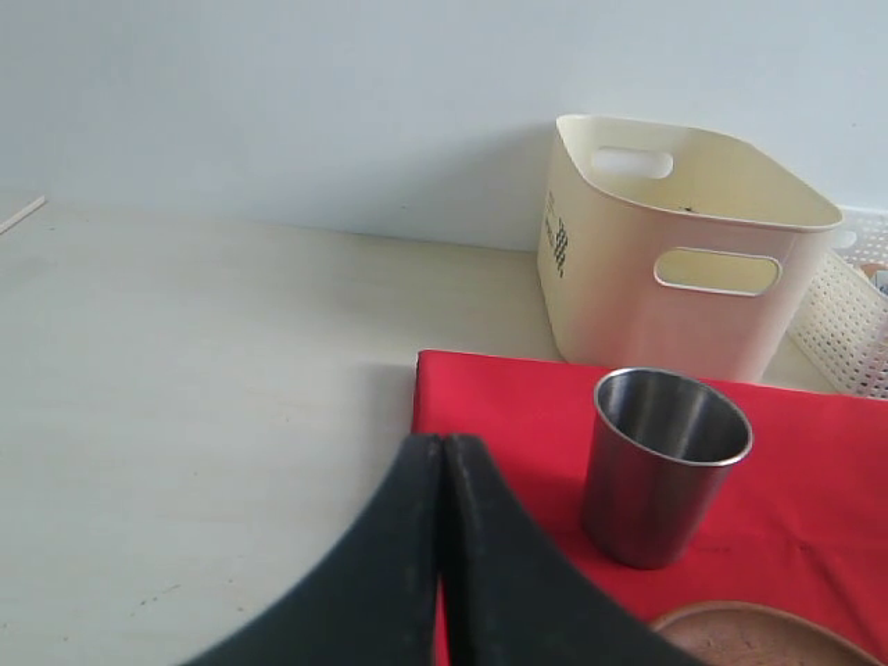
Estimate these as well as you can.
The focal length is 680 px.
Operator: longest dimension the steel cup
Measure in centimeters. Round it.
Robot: 10 cm
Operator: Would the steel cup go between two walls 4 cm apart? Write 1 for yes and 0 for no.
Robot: 0
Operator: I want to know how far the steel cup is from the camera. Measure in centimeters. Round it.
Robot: 31 cm
